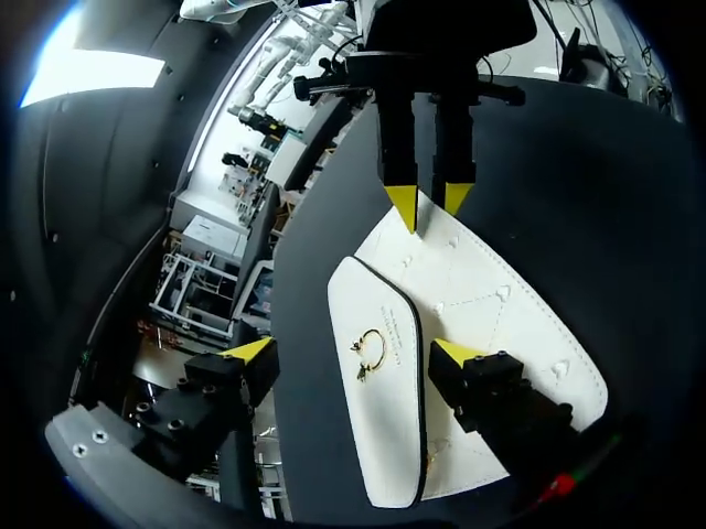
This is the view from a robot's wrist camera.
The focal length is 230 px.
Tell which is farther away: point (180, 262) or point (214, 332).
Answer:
point (180, 262)
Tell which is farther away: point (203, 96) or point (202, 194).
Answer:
point (202, 194)
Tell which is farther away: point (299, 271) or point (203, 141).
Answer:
point (203, 141)
